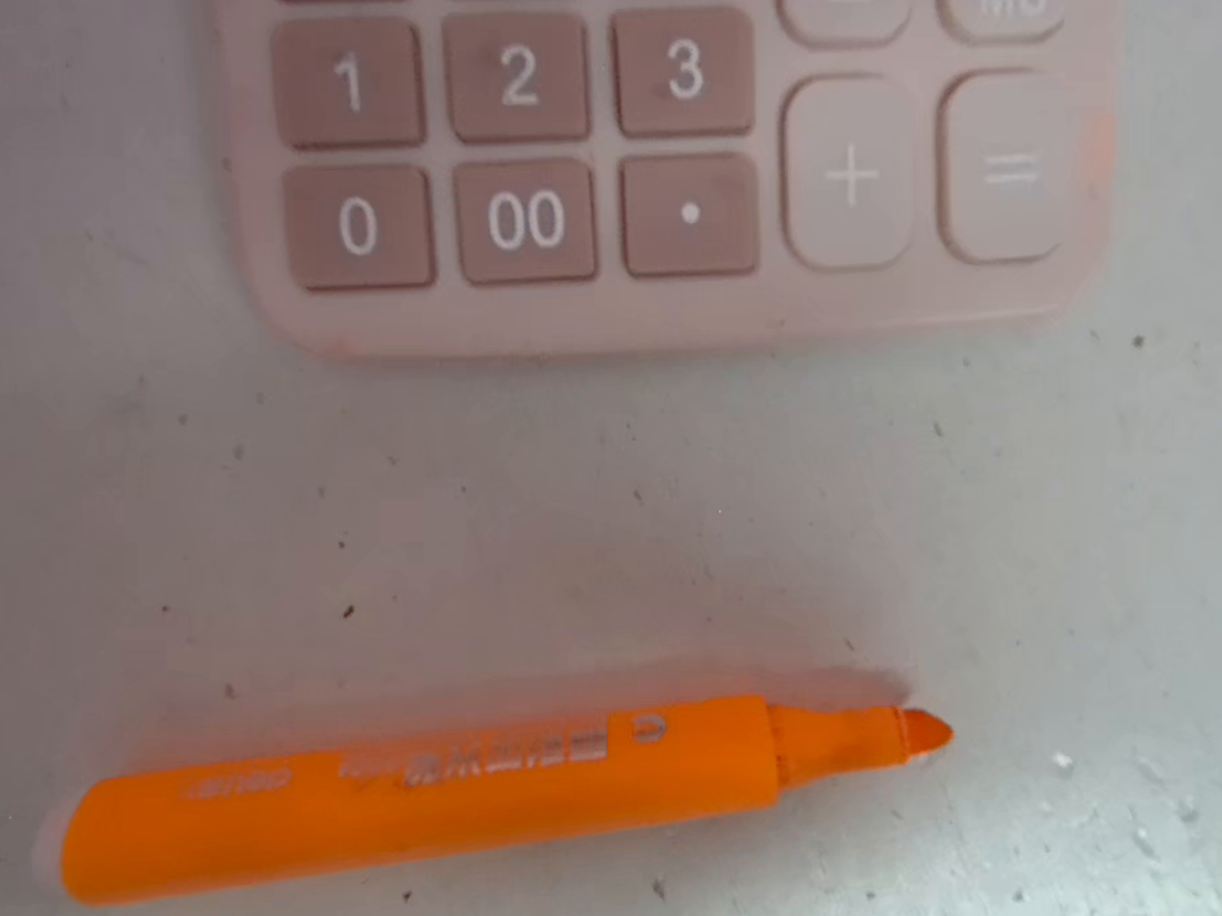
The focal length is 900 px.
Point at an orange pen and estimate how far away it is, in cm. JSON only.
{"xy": [424, 797], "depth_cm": 12.0}
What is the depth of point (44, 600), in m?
0.129
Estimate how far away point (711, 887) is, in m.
0.134
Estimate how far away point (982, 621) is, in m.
0.136
